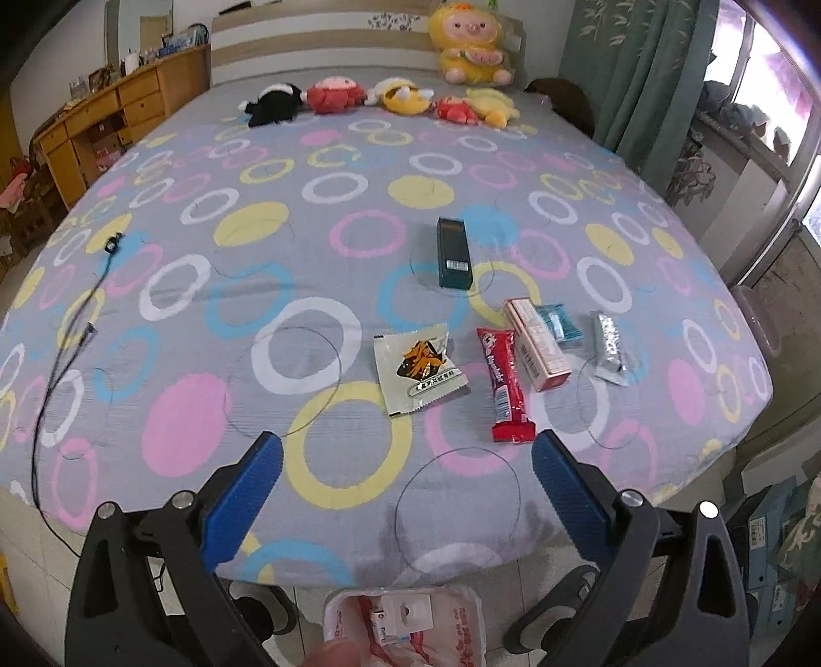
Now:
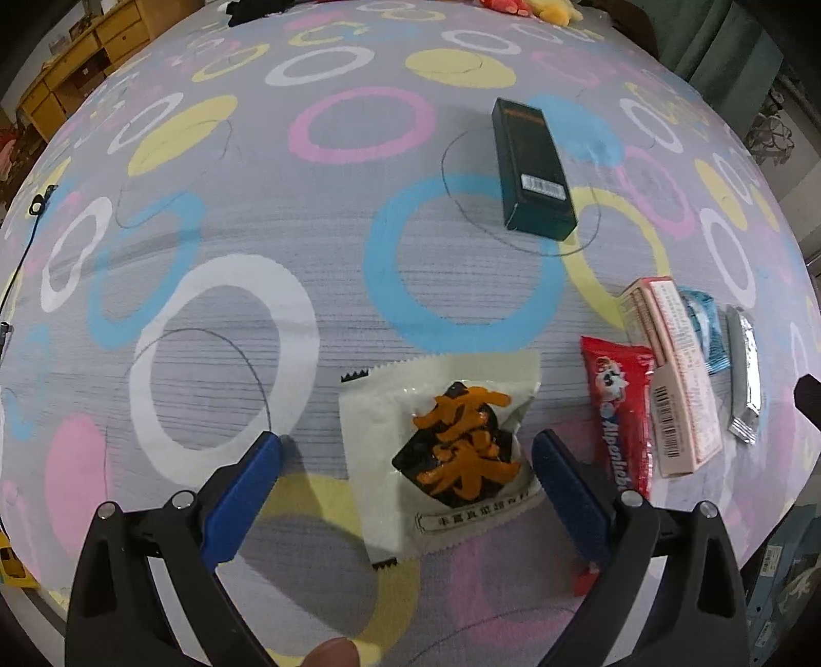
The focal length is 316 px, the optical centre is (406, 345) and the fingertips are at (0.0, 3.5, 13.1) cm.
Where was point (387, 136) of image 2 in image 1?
[382, 243]
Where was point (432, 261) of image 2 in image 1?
[407, 301]
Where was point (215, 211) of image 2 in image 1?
[298, 276]
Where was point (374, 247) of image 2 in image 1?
[381, 296]
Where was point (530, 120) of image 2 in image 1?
[455, 229]
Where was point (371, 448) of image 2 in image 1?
[387, 365]
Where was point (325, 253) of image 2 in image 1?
[358, 298]
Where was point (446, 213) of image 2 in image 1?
[412, 281]
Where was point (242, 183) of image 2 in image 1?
[310, 264]
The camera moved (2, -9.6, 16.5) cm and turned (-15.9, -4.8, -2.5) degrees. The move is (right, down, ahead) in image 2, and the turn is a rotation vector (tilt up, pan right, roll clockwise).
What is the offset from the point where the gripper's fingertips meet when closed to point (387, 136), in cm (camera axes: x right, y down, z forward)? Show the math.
In image 1: (382, 243)
Lens distortion: too large to triangulate
Estimated depth ≈ 16.6 cm
Right of the camera ≈ -1.2 cm
Down from the camera ≈ -13.1 cm
From the fingertips = (right, down, depth) - fingertips = (-1.2, -13.1, 16.6) - (0.0, 3.5, 13.1) = (-1.2, -16.6, 3.5) cm
Would the fingertips close on that exact spot? no
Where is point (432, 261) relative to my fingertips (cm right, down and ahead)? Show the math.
In image 1: (407, 301)
Lens distortion: small
Without the rotation = (407, 301) rotated by (15.9, 4.8, 2.5) degrees = (439, 206)
Shift in y = 206 - 261 = -55 px
Pixels from centre = 206 - 345 = -139 px
Depth = (focal length · move down - pixels from centre · move ahead) / shift = (316 · (-9.6) - (-139) · 16.5) / (-55) = (-3033.6 - (-2293.5)) / (-55) = -740.1 / (-55) = 13.5 cm
Right of the camera = (x - centre x) · depth / focal length = (432 - 406) · 13.5 / 316 = 1.1 cm
Down from the camera = (y - centre y) · depth / focal length = (261 - 345) · 13.5 / 316 = -3.6 cm
From the fingertips = (right, down, depth) - fingertips = (1.1, -3.6, 13.5) - (0.0, 3.5, 13.1) = (1.1, -7.1, 0.4) cm
Would the fingertips close on that exact spot? no
